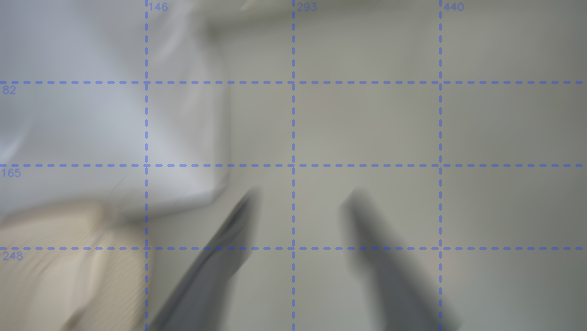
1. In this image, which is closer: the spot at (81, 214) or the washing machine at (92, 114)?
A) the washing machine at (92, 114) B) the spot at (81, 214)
A
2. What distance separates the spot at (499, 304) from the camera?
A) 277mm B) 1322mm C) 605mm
A
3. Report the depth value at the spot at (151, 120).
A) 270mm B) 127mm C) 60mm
A
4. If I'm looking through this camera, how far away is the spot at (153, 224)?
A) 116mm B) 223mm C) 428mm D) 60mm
C
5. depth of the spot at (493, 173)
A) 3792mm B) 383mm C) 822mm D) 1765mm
B
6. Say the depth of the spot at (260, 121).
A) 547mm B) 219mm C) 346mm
A
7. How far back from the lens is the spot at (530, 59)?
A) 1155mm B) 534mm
B
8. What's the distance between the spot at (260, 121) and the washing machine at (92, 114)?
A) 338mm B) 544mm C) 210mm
A
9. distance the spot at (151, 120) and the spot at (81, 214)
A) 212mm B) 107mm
A
